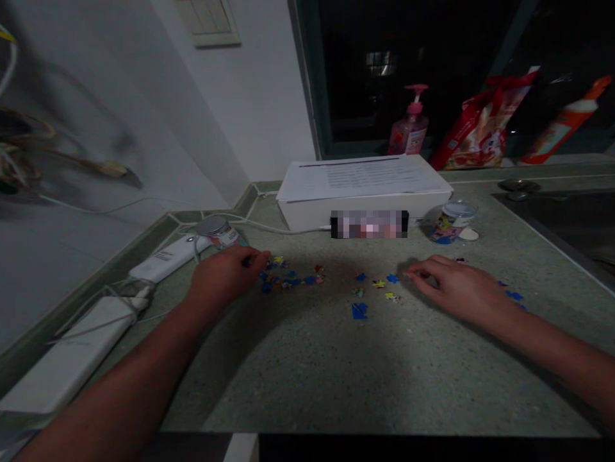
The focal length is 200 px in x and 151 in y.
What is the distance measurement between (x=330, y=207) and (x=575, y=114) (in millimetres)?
648

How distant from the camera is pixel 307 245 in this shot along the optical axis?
453mm

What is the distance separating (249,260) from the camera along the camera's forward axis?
32.2 cm

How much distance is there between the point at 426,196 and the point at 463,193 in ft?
0.722

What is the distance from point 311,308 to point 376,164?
43.9 cm

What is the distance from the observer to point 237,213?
54.5 cm

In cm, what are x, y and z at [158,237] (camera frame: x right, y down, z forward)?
(-36.0, 2.0, 54.4)

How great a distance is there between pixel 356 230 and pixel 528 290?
32.1cm

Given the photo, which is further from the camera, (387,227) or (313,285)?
(387,227)

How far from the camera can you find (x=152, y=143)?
1.308 feet

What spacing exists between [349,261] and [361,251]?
40mm

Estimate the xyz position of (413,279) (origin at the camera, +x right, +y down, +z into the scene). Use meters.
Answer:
(0.163, 0.098, 0.284)

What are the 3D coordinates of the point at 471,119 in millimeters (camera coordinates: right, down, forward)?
(407, -365, 437)

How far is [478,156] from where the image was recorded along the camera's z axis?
45.8cm

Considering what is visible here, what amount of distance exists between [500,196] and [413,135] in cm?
31.9

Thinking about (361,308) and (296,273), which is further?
(296,273)

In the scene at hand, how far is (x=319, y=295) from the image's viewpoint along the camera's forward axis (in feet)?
1.142

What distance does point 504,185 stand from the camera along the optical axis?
19.72 inches

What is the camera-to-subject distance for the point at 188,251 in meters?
0.462

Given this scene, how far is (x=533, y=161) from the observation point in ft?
1.594
